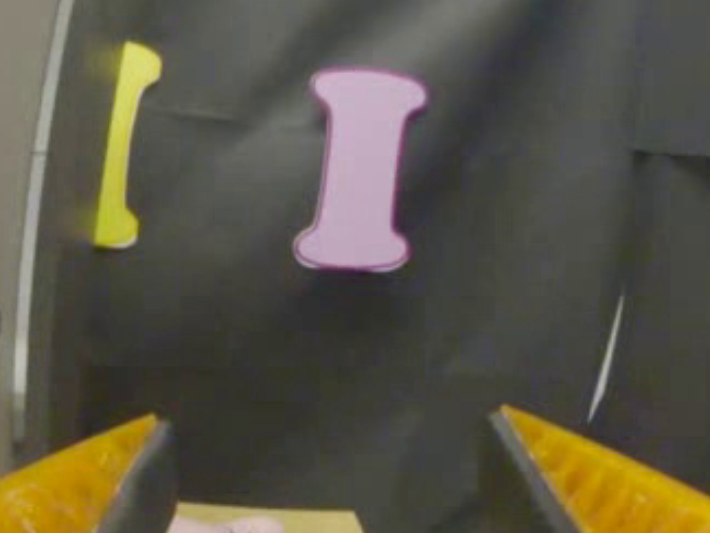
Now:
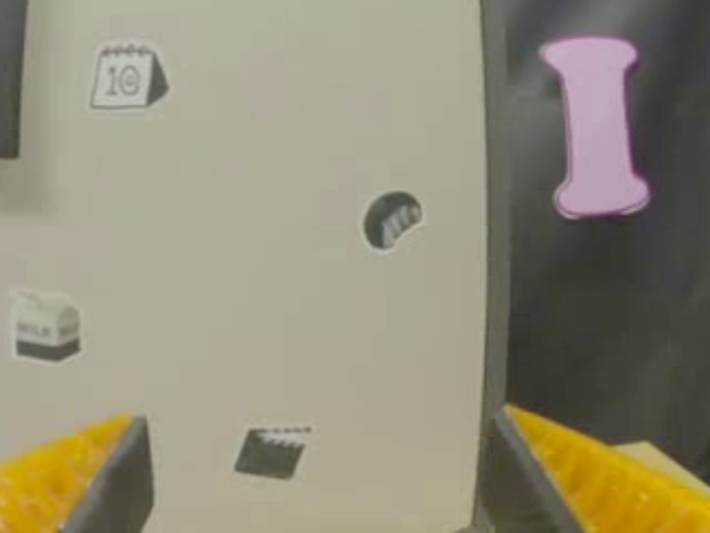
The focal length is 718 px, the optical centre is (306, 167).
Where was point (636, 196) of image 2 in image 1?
[392, 254]
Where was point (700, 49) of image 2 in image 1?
[511, 101]
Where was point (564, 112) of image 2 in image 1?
[324, 151]
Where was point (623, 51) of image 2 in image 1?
[411, 93]
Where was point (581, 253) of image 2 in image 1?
[316, 302]
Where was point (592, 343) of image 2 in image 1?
[316, 400]
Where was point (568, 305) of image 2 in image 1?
[289, 354]
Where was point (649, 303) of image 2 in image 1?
[388, 368]
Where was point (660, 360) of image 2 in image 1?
[393, 428]
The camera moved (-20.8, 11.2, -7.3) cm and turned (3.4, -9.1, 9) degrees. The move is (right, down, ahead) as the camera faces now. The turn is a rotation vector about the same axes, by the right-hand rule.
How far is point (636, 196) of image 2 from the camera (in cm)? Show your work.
In image 1: (392, 254)
Lens distortion: too large to triangulate
Depth by eye: about 102.2 cm
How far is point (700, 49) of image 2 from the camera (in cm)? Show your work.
In image 1: (511, 101)
Lens distortion: too large to triangulate
Depth by eye: about 104.6 cm
